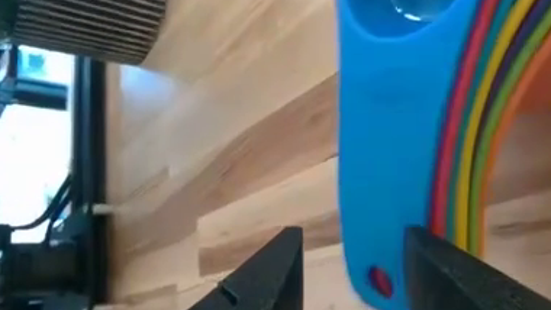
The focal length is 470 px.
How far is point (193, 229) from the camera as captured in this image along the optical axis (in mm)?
370

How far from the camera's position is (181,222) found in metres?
0.388

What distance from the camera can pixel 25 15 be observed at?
40.8 cm

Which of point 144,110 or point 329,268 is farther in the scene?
point 144,110

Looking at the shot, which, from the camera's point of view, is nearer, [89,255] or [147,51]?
[147,51]

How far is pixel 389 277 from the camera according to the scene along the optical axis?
128 mm

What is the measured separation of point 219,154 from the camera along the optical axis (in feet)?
1.137

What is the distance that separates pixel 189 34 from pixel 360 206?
31.7 cm

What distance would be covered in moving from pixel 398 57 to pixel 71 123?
580 millimetres

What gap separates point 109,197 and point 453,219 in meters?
0.490

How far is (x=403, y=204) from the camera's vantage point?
4.75 inches

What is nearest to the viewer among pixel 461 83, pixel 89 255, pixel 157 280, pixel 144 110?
pixel 461 83

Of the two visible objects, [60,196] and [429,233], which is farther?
[60,196]

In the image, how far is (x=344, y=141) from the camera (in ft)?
0.447

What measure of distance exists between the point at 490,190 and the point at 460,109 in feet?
0.253

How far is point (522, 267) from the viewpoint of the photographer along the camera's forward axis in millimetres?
159

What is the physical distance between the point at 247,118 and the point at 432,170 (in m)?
0.217

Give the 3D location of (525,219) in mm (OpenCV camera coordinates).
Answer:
(89, 23, 160)

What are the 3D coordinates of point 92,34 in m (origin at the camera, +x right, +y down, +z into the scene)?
(-0.167, -0.111, 0.445)

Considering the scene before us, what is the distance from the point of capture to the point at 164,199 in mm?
422

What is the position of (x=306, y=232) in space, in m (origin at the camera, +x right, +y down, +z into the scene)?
(0.018, 0.043, 0.258)

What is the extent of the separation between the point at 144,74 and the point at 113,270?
0.692ft

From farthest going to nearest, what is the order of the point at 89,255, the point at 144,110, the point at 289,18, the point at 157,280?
the point at 89,255 > the point at 144,110 > the point at 157,280 > the point at 289,18
